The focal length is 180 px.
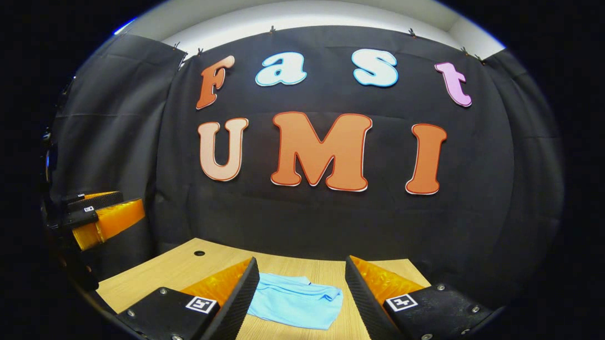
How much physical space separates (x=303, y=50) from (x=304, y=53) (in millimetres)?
24

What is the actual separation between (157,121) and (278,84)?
64.3cm

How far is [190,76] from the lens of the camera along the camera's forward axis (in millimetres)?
779

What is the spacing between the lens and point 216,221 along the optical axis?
2.466 ft

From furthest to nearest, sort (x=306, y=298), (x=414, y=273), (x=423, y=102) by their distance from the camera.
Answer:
1. (x=423, y=102)
2. (x=414, y=273)
3. (x=306, y=298)

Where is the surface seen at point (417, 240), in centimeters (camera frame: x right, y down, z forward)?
(51.2, 34.2, 60.3)

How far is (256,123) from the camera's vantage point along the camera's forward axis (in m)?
0.69

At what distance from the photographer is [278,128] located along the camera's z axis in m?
0.68

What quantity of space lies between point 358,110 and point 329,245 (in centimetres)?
62.8

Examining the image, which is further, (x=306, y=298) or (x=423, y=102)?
(x=423, y=102)

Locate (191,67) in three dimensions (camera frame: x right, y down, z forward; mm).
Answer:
(-694, -764, 777)

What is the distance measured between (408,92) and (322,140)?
1.457ft

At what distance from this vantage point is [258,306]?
0.34 m

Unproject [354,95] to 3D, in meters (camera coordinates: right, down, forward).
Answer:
(0.205, -0.337, 0.620)

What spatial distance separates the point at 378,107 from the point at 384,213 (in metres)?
0.47

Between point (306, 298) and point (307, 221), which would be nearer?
point (306, 298)

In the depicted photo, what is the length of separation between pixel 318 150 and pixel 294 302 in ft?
1.94

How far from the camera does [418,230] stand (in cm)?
59.9

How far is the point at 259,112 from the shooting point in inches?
27.28

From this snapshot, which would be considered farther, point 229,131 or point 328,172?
point 229,131

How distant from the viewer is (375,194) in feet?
2.04

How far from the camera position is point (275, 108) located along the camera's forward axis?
2.230 ft

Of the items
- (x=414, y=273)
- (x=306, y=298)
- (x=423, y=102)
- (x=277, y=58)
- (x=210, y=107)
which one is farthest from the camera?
(x=210, y=107)
